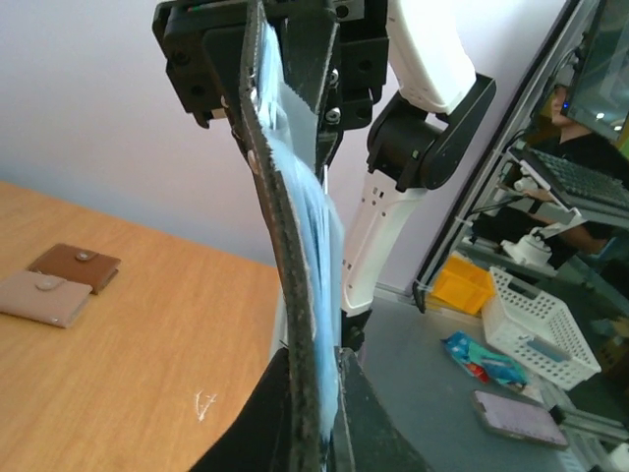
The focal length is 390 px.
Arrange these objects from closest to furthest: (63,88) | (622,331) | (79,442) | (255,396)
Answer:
1. (255,396)
2. (79,442)
3. (63,88)
4. (622,331)

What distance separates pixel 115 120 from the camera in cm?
74.2

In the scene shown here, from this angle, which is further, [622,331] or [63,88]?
[622,331]

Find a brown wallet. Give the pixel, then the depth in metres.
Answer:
(78, 266), 0.601 metres

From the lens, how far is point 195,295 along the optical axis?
66.7 cm

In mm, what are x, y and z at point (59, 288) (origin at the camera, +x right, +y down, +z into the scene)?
(-364, 80, 550)

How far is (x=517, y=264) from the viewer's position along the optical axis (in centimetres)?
131.3

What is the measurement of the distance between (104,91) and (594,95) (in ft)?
2.744

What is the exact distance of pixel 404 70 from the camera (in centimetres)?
35.4

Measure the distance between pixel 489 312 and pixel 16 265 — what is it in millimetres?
929

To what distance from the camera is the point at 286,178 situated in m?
0.085

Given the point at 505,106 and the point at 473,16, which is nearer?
the point at 473,16

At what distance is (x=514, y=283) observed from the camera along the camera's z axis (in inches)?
40.25

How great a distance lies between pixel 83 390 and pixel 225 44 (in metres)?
0.468

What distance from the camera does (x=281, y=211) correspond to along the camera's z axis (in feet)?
0.262

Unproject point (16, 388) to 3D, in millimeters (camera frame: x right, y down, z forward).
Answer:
(-333, 175, 429)

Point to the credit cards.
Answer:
[321, 229]

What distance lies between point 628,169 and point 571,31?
0.334 metres

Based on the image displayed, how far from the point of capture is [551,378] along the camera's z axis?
0.801 m
